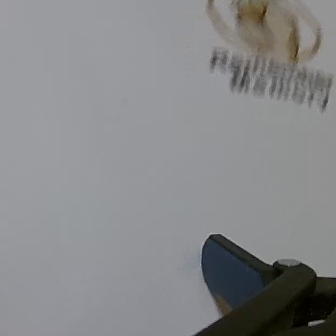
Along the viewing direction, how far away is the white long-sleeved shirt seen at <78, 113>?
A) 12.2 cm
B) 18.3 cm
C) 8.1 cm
B
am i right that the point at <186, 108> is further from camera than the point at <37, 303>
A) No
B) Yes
B
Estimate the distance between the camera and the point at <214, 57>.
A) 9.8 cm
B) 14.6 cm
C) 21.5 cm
C
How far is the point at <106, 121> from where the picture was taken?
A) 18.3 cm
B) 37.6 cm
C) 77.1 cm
A
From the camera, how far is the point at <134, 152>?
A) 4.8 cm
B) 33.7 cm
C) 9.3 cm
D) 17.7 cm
D
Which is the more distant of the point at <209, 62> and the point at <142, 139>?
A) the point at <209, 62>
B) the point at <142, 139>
A
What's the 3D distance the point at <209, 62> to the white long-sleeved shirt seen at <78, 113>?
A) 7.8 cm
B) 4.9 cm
A
